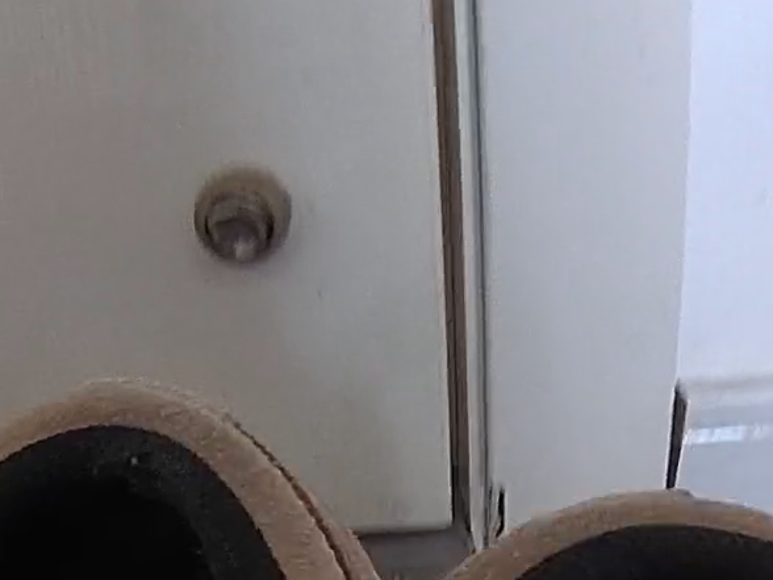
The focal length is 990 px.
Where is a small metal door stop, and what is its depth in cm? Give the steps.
Position in the image: (245, 216)
Opposite edges: (242, 167), (242, 265)
Span in pixels = 265 - 167 = 98 px
Actual span ≈ 3.1 cm
Depth = focal length · actual span / span in pixels = 990 · 3.1 / 98 = 31.3 cm
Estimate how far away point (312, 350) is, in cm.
32.6
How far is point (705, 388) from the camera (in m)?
0.341
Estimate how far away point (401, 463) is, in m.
0.348
